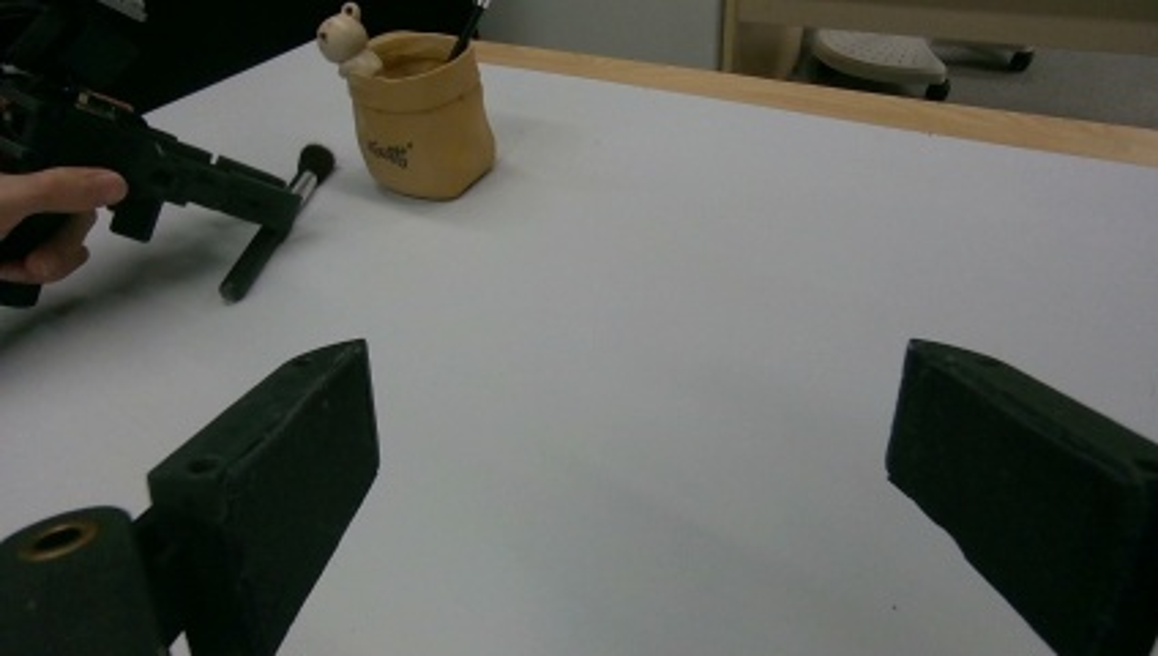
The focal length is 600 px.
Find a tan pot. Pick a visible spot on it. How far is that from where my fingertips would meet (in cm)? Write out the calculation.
Where the fingertips would meet: at (625, 361), depth ≈ 11.2 cm
Tan pot: at (419, 113), depth ≈ 32.8 cm
Ahead = object depth − fingertip depth = 32.8 − 11.2 = 21.6 cm
Right of the fingertips ≈ -9.7 cm
Down from the fingertips ≈ -12.5 cm
Distance = √(ahead² + right² + down²) = √(21.6² + (-9.7)² + (-12.5)²) = 26.8 cm
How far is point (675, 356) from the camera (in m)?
0.254
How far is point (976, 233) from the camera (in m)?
0.293
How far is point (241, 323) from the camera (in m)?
0.301
